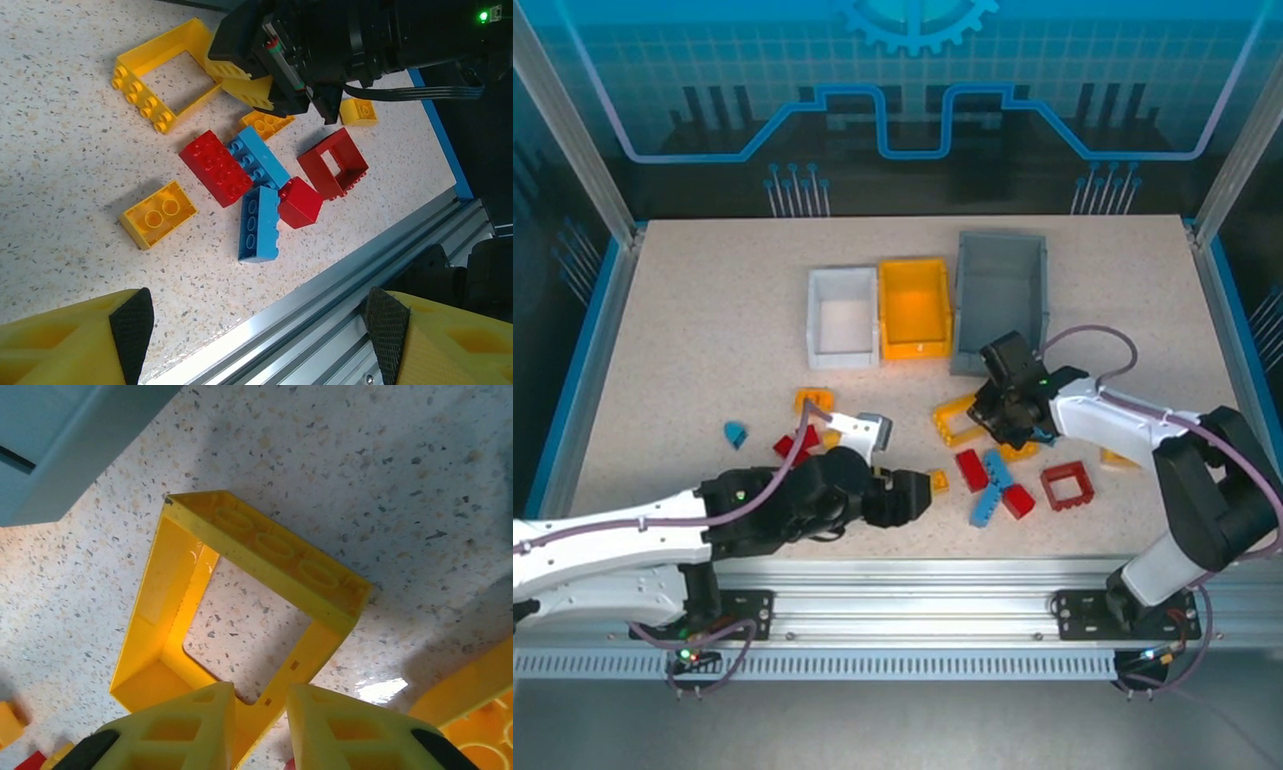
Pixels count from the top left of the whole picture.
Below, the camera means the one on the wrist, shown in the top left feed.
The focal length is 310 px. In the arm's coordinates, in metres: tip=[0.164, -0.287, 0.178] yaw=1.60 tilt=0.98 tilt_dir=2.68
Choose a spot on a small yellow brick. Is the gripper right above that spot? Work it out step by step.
Small yellow brick: pixel (358, 111)
Where the gripper would land: (130, 305)
Error right in the picture: about 0.248 m
Error up in the picture: about 0.241 m
Picture right, in the arm's axes = (cos(yaw), sin(yaw)) = (cos(1.60), sin(1.60)) = (-0.029, 1.000)
Picture up, in the arm's axes = (-sin(yaw), cos(yaw)) = (-1.000, -0.029)
Move = error right * picture right + error up * picture up = 0.248 * (-0.029, 1.000) + 0.241 * (-1.000, -0.029) = (-0.248, 0.241) m
New position = tip + move = (0.164, -0.287) + (-0.248, 0.241) = (-0.084, -0.046) m
Distance to move = sqrt((-0.248)^2 + 0.241^2) = 0.346 m
Lined up (within 0.02 m)? 0.346 >= 0.02, so no
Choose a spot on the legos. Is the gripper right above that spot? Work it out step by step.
Legos: pixel (217, 168)
Where the gripper would land: (130, 305)
Error right in the picture: about 0.053 m
Error up in the picture: about 0.112 m
Picture right, in the arm's axes = (cos(yaw), sin(yaw)) = (cos(1.60), sin(1.60)) = (-0.029, 1.000)
Picture up, in the arm's axes = (-sin(yaw), cos(yaw)) = (-1.000, -0.029)
Move = error right * picture right + error up * picture up = 0.053 * (-0.029, 1.000) + 0.112 * (-1.000, -0.029) = (-0.114, 0.050) m
New position = tip + move = (0.164, -0.287) + (-0.114, 0.050) = (0.050, -0.237) m
Distance to move = sqrt((-0.114)^2 + 0.050^2) = 0.124 m
Lined up (within 0.02 m)? 0.124 >= 0.02, so no
